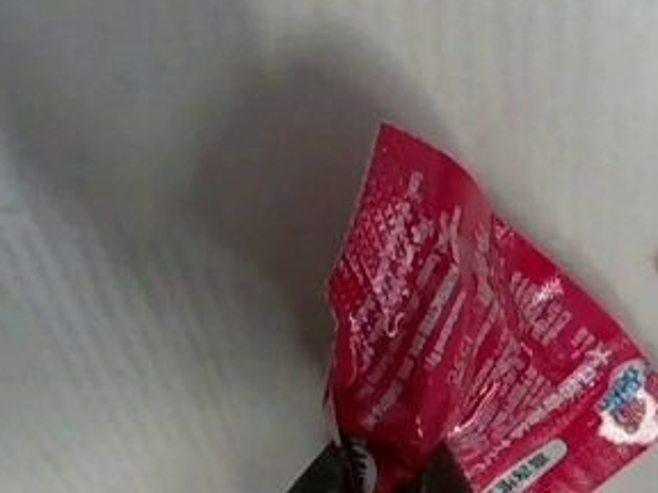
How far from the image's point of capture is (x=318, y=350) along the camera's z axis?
0.15 metres

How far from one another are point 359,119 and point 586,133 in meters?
0.04

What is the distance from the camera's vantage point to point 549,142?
0.14 metres

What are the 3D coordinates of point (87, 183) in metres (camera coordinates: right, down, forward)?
(-0.032, -0.008, 0.126)

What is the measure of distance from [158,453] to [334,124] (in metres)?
0.07

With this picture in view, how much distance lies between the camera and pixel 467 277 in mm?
126

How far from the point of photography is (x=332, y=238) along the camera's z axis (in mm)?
140

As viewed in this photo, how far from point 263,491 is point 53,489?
0.126ft

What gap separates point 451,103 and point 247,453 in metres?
0.08

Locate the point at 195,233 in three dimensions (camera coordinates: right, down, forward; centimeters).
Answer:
(-1.9, -0.1, 13.4)

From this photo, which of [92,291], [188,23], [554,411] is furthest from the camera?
[554,411]

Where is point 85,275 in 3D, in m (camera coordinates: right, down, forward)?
(-0.035, 0.005, 0.135)

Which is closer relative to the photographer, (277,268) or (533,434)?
(277,268)

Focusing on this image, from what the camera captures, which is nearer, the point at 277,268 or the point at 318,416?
the point at 277,268

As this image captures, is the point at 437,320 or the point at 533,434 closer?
the point at 437,320

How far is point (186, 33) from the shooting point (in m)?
0.12

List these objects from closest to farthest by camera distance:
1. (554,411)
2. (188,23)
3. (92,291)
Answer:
(188,23), (92,291), (554,411)

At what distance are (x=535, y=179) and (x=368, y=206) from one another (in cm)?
3.3

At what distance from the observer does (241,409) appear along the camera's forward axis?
0.519 ft

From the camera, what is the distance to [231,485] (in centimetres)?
16.9

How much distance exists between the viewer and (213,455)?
0.536 feet

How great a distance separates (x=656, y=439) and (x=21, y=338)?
0.12 metres

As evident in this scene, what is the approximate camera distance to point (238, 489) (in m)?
0.17
